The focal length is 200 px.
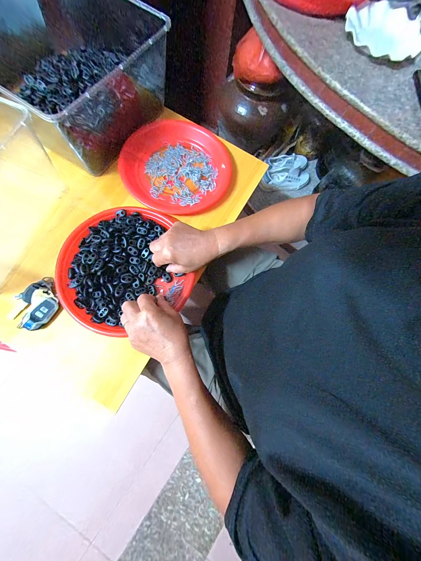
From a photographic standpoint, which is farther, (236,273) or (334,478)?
(236,273)

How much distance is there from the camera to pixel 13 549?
692 millimetres

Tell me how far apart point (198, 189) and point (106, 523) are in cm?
113.1

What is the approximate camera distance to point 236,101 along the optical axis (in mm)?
803

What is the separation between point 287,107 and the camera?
2.534 ft

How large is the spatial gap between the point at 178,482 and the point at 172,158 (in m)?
1.04

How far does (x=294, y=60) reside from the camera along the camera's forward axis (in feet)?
1.56

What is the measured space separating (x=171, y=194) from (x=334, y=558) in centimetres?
51.5

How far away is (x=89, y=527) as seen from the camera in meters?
0.69

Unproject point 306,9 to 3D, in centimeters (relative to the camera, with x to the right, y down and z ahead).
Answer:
(22.4, -63.0, 46.9)

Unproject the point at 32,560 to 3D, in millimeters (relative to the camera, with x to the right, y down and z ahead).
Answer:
(-606, 955, 687)

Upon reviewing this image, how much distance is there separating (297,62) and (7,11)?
655 mm

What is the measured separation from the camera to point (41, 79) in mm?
407

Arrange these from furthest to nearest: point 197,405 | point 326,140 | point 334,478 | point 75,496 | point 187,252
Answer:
1. point 326,140
2. point 75,496
3. point 187,252
4. point 197,405
5. point 334,478

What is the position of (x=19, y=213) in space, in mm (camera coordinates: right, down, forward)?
(-375, -131, 396)

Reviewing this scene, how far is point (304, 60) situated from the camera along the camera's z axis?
0.46 metres

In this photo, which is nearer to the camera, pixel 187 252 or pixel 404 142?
pixel 187 252

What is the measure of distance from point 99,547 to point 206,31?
5.890 ft

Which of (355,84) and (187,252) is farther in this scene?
(355,84)

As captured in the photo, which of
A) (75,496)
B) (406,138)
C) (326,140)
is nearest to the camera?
(406,138)

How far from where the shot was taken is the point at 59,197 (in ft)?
1.34

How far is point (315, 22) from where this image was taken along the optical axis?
18.87 inches

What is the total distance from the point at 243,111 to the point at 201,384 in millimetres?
961
